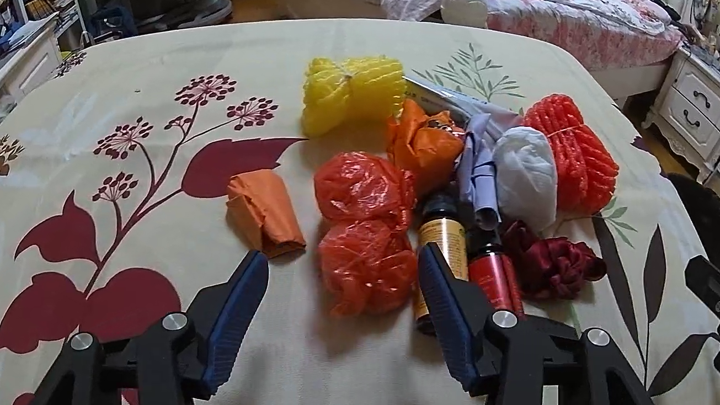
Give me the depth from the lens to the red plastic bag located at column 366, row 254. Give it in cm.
12.7
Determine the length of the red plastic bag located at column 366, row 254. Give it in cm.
7.0
